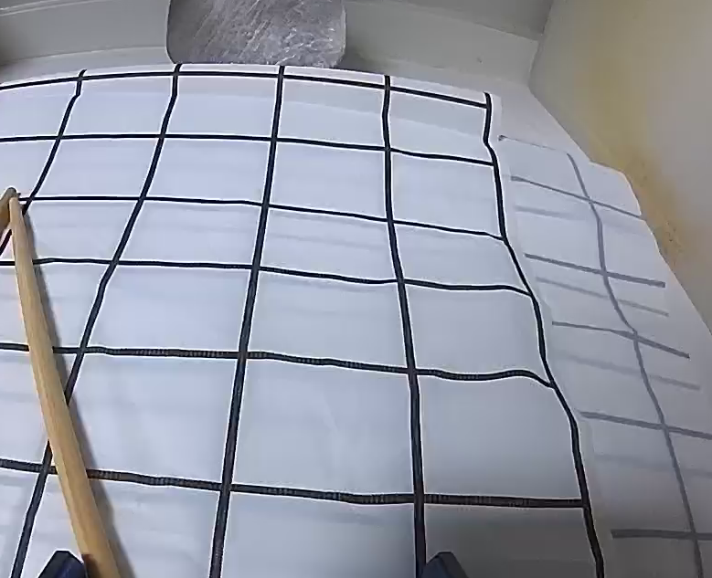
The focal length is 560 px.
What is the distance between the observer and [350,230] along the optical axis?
8.06 inches

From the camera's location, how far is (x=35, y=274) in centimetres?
16.6

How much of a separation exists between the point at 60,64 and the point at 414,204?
0.26m

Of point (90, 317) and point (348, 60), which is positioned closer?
point (90, 317)

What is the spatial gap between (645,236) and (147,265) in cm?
21.1

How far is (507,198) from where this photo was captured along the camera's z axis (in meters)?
0.23

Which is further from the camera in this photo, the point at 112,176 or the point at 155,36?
the point at 155,36

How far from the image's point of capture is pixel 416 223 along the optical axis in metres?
0.22

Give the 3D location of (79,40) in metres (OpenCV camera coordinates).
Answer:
(-0.176, -0.185, 0.331)

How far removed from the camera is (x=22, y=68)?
315 millimetres

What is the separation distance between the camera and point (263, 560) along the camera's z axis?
0.11 metres

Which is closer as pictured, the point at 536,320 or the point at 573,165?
the point at 536,320

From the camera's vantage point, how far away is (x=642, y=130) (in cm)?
26.3

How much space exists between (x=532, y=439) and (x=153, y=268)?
12.6 centimetres

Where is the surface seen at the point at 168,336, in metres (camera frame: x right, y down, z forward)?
(-0.053, 0.013, 0.154)

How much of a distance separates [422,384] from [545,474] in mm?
42

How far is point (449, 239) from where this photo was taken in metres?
0.21

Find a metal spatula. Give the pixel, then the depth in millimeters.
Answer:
(258,2), 258 millimeters
